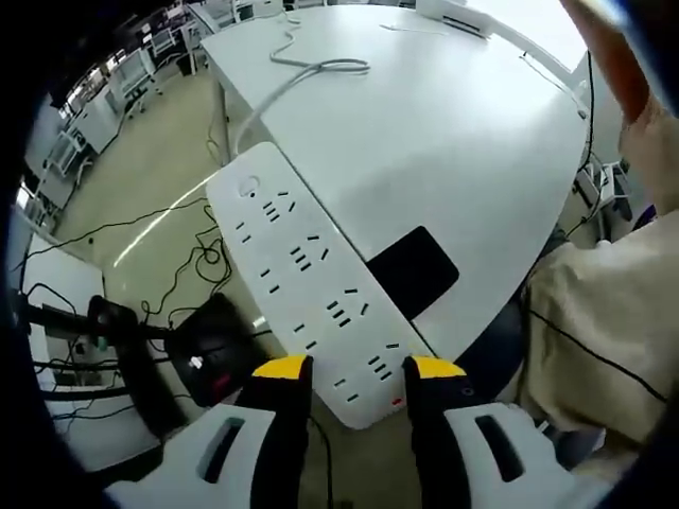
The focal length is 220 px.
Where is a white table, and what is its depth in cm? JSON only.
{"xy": [447, 127], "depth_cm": 21.1}
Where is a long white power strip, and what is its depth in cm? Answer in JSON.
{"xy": [308, 277], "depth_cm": 13.6}
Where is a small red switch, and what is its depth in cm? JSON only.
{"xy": [396, 401], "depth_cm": 11.5}
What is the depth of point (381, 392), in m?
0.12
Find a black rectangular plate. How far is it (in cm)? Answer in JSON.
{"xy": [414, 269], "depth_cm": 15.5}
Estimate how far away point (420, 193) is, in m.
0.18
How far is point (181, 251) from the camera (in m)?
0.88
